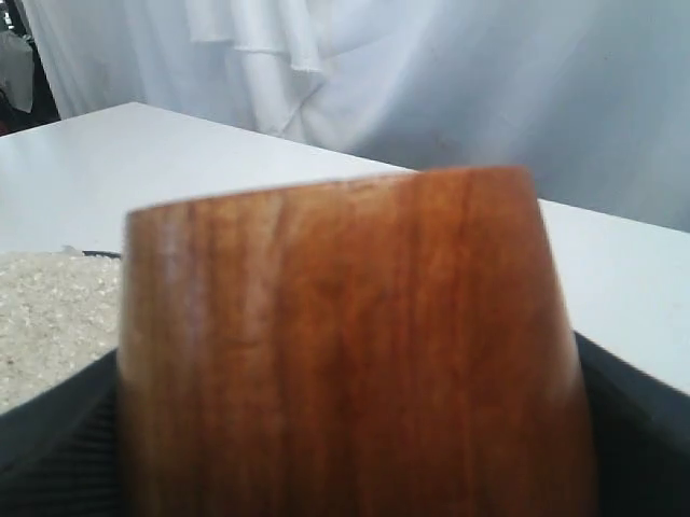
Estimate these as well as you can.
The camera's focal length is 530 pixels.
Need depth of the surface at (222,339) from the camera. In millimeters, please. 70 millimeters.
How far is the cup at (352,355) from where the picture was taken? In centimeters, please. 6.8 centimeters.
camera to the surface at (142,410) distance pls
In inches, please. 3.0 inches.
